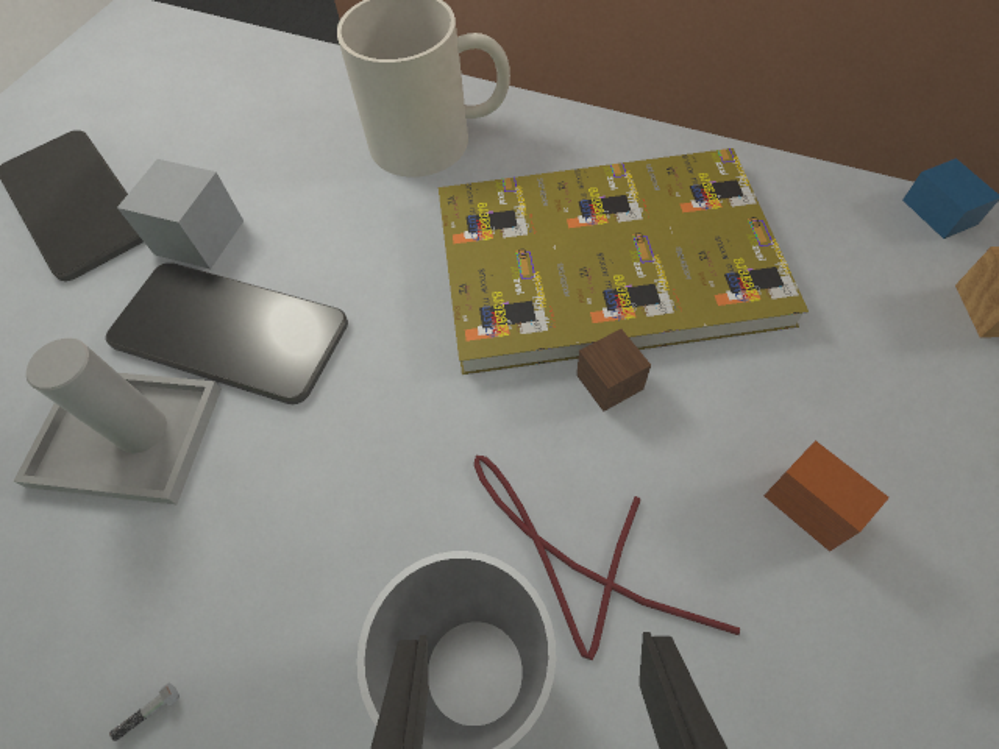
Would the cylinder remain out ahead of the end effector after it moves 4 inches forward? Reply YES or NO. YES
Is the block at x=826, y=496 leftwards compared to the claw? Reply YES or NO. NO
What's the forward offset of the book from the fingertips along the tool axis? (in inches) 12.9
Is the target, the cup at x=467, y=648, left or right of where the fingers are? left
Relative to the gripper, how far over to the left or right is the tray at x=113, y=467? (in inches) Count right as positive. -9.4
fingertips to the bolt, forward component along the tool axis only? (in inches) 6.1
